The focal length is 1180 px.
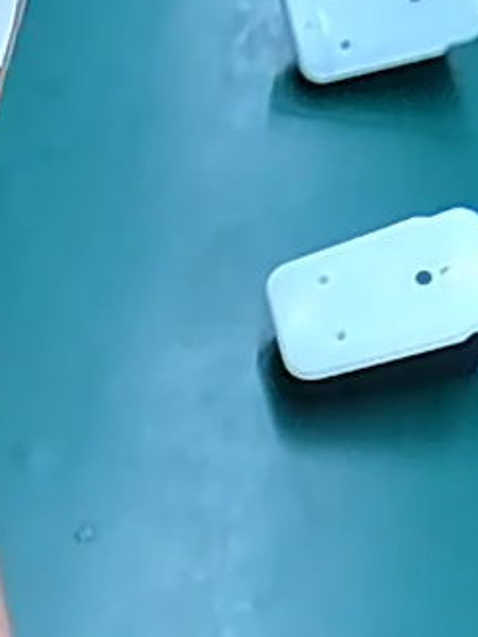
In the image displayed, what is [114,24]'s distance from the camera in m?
0.46

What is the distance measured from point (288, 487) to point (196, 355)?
5.2 centimetres

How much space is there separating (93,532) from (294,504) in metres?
0.06

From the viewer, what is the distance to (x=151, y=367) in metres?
0.37

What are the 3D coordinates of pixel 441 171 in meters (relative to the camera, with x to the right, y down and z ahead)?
(0.072, -0.052, 0.421)

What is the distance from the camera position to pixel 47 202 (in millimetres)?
405

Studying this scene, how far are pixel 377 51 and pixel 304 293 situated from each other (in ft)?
0.39

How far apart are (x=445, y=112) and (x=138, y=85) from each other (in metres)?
0.11

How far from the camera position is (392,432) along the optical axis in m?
0.37

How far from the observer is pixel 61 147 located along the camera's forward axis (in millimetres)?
419

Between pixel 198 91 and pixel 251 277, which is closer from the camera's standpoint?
pixel 251 277

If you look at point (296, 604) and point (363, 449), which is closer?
point (296, 604)

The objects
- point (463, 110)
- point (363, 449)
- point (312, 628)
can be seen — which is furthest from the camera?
point (463, 110)

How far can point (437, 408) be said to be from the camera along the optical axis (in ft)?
1.22

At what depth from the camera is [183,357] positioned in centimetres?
37.1

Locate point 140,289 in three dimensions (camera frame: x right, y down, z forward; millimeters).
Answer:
(-32, -9, 386)

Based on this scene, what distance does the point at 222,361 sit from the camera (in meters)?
0.37

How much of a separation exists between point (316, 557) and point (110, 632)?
6.3cm

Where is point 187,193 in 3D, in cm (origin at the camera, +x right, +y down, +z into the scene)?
(-1.8, -4.3, 41.0)

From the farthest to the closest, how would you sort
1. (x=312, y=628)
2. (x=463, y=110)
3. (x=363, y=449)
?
1. (x=463, y=110)
2. (x=363, y=449)
3. (x=312, y=628)

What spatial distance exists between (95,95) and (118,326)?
10.4 cm

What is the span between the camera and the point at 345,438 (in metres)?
0.36

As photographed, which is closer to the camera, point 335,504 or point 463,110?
point 335,504
